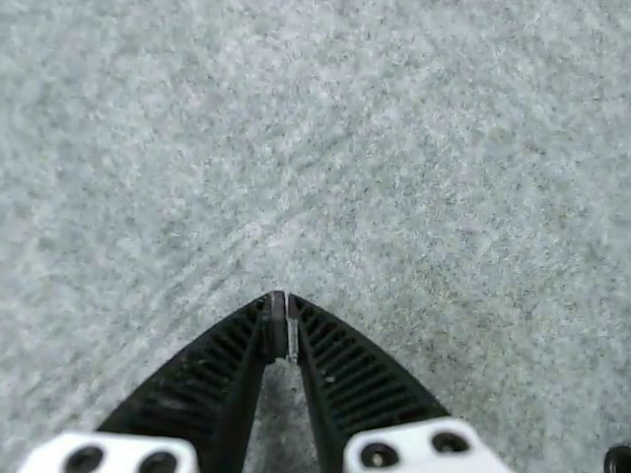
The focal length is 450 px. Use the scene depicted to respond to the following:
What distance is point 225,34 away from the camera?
14.9cm

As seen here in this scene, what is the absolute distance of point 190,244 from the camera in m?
0.138

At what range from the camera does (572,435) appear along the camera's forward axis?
0.521 feet

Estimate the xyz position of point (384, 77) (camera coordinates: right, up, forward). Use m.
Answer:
(0.028, 0.055, 0.159)

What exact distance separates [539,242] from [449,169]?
1.72 inches

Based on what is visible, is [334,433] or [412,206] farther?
[412,206]

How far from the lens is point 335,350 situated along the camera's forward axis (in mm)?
105

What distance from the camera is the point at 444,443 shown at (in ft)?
0.256

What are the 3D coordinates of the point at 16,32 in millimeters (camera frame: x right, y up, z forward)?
(-88, 61, 137)

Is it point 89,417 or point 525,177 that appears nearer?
point 89,417

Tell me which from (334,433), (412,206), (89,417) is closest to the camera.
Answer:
(334,433)

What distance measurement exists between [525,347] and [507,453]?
0.036 meters

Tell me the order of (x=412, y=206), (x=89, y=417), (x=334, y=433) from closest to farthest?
(x=334, y=433), (x=89, y=417), (x=412, y=206)

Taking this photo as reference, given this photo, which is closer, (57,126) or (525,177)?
(57,126)

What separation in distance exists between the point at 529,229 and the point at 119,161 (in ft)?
0.469

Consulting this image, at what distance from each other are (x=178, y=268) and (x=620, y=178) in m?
0.170

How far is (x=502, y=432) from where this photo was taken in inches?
6.04

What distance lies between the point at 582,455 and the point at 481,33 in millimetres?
159

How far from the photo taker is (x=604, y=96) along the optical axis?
0.593 feet

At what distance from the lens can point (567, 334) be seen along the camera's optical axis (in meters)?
0.164

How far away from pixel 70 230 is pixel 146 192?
0.078ft

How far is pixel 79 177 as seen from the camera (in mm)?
134

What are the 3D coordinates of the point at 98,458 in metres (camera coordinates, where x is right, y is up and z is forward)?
(-0.034, -0.037, 0.073)
